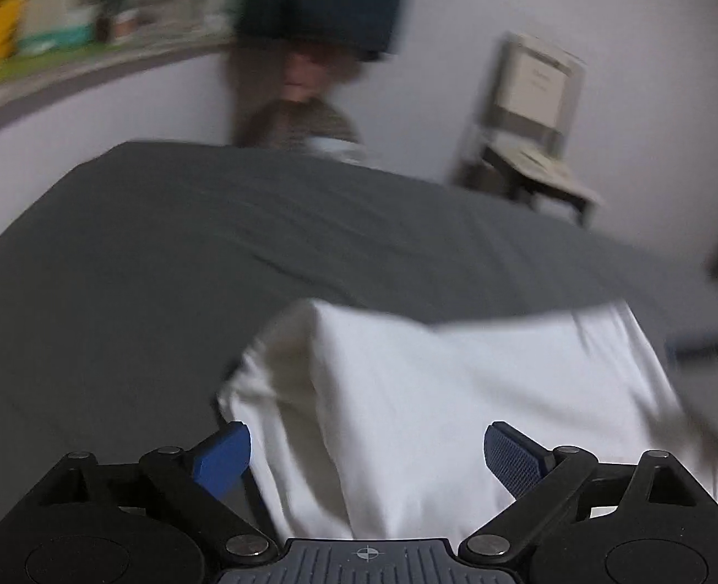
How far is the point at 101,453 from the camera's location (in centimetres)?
17.6

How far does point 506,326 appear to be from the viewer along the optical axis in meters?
0.362

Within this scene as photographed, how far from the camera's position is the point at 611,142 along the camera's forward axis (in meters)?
1.719

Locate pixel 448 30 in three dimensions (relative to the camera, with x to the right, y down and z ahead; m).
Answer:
(0.363, -1.106, 1.454)

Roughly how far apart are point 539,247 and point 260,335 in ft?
1.441

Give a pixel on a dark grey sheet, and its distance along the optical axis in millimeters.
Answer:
[148,276], 302 millimeters

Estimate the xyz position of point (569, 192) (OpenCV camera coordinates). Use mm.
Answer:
(777, -385, 1369)

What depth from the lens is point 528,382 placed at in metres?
0.303

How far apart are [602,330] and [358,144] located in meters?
1.368

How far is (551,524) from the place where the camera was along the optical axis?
64 mm

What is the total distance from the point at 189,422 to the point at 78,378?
8.2 cm

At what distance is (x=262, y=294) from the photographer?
318 millimetres

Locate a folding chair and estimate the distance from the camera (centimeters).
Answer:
(533, 128), 168.6 centimeters

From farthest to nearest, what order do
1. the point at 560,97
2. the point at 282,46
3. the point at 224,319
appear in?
the point at 560,97 > the point at 282,46 > the point at 224,319

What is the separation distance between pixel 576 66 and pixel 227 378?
6.491ft

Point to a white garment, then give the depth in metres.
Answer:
[423, 403], 0.254 metres

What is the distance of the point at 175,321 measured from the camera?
0.888ft

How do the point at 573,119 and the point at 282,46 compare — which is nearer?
the point at 282,46

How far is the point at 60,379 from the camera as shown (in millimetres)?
203

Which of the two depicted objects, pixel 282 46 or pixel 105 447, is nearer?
pixel 105 447
